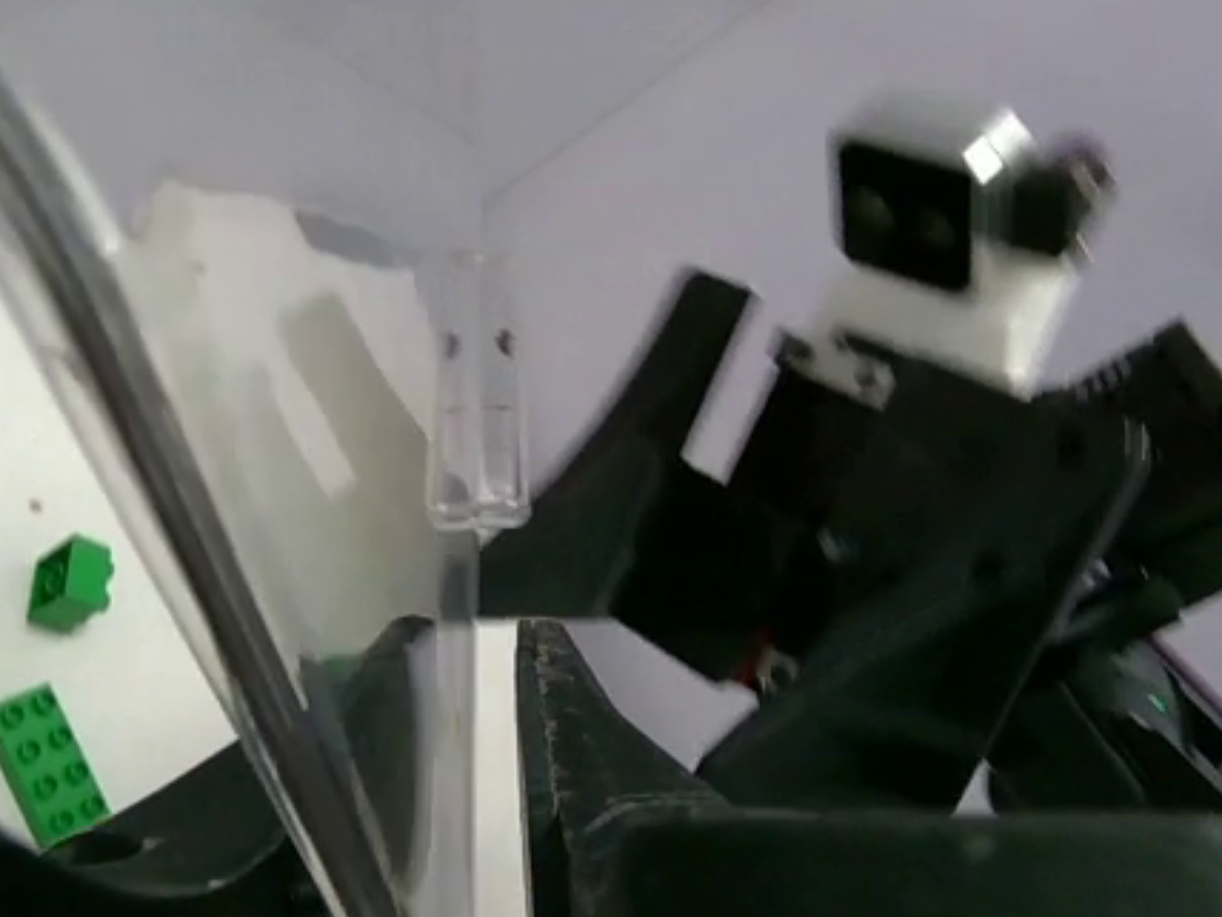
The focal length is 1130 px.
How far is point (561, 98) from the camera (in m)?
0.797
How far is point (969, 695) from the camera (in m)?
0.234
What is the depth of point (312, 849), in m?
0.092
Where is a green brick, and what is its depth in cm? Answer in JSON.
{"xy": [29, 735], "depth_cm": 46.1}
